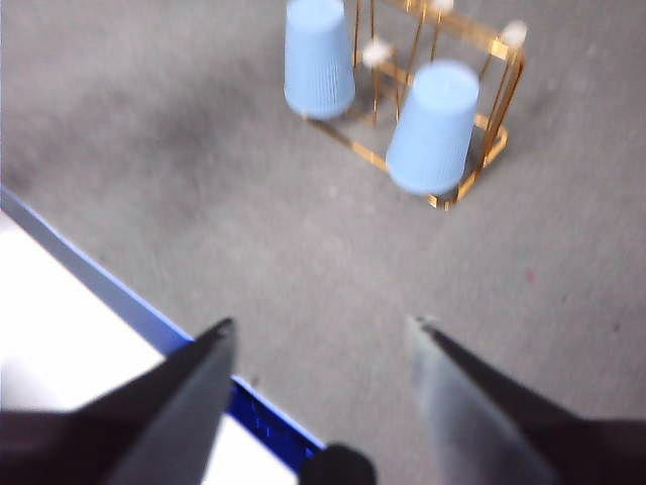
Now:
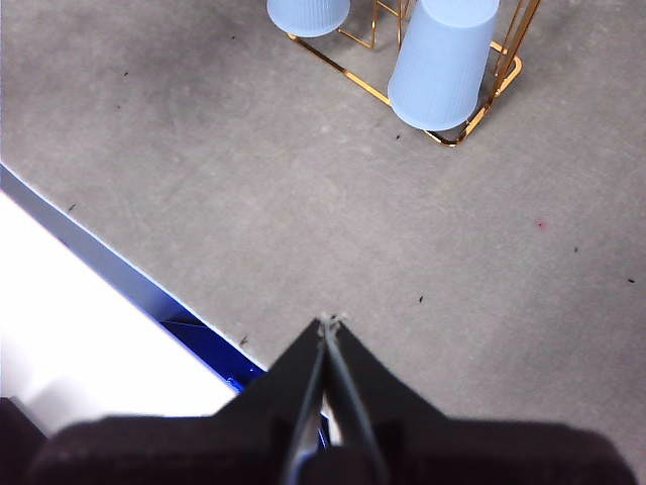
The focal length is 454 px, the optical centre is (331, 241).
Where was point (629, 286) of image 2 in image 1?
[615, 333]
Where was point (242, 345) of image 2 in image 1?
[254, 385]
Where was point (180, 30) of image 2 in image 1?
[207, 109]
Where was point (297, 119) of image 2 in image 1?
[308, 183]
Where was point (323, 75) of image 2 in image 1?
[331, 146]
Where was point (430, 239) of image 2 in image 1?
[429, 289]
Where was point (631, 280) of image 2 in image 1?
[616, 327]
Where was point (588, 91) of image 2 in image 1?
[567, 159]
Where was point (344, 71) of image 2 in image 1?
[350, 143]
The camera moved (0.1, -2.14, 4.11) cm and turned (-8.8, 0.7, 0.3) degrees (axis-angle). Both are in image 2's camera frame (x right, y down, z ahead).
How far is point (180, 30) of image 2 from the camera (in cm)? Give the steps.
In image 1: (207, 109)
Lens distortion: small
Without the rotation = (207, 109) rotated by (8.8, -0.7, -0.3) degrees = (192, 29)
Parallax in x = 192 - 180 = 12 px
Pixels from centre = 192 - 331 = -139 px
Depth = (focal length * move right - pixels from centre * move ahead) / parallax = (454 * 0.1 - (-139) * 4.11) / 12 = (45.4 - (-571.29)) / 12 = 616.69 / 12 = 51.4 cm
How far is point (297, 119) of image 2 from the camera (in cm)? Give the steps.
In image 1: (308, 183)
Lens distortion: small
Without the rotation = (308, 183) rotated by (8.8, -0.7, -0.3) degrees = (301, 110)
Parallax in y = 110 - 119 = -9 px, too small to triangulate
Estimated depth ~ 46.9 cm
